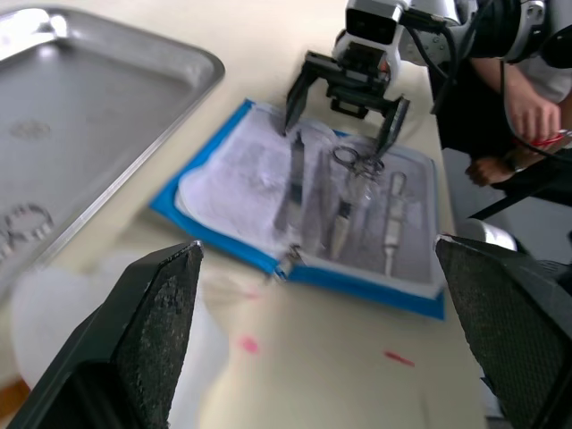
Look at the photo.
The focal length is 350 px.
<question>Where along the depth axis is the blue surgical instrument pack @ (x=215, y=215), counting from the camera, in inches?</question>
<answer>roughly 9.0 in</answer>
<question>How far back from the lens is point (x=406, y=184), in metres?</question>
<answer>roughly 0.284 m</answer>
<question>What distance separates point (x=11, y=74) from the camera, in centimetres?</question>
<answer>roughly 31.1 cm</answer>
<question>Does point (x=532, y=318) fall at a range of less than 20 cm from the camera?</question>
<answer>yes</answer>
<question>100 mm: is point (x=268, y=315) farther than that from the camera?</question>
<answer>yes</answer>
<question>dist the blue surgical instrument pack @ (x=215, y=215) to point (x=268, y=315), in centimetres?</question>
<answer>roughly 7.4 cm</answer>
